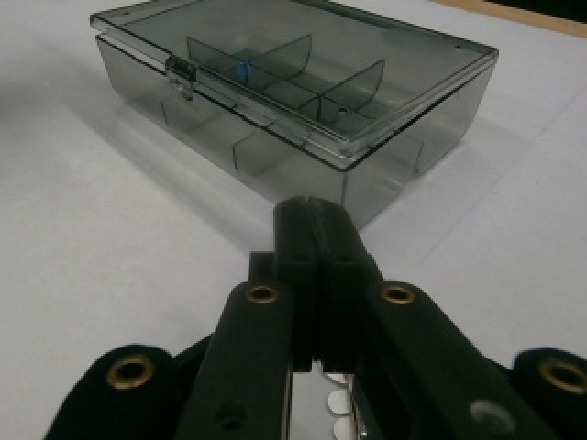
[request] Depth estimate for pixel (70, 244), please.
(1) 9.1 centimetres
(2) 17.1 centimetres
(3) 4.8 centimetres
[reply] 2
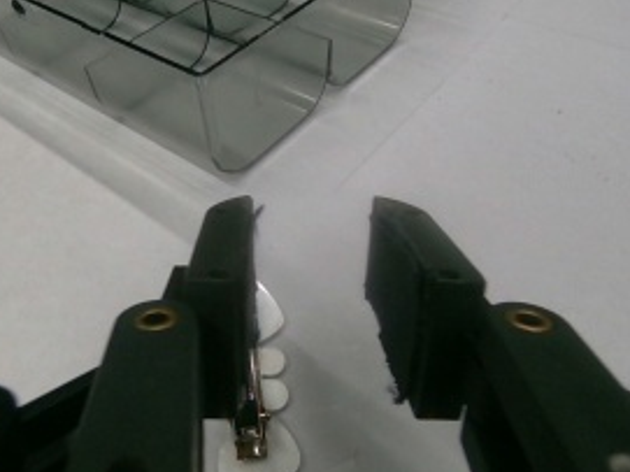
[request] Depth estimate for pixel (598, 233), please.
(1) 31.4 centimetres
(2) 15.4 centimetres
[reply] 2
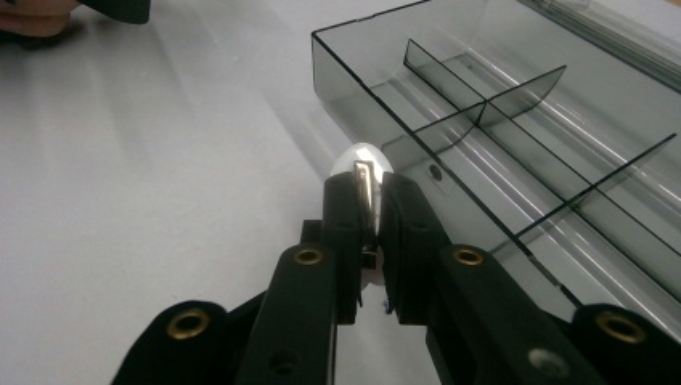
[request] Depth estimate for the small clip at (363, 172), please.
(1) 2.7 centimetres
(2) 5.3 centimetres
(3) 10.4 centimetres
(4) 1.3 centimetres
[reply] 3
